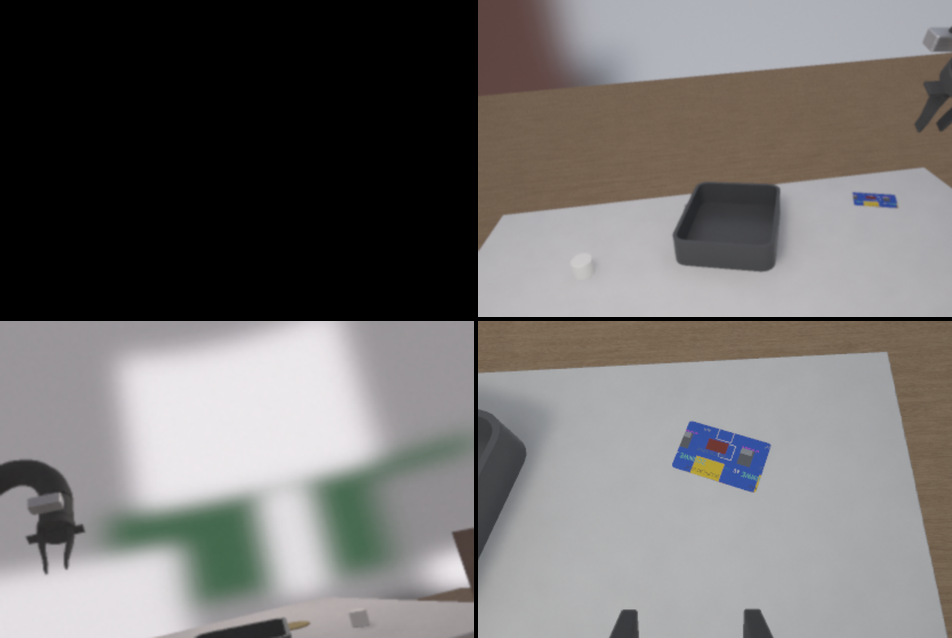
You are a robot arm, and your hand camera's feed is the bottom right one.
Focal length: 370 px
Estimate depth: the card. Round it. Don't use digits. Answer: thirty-six centimetres
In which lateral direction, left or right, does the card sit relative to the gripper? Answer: right
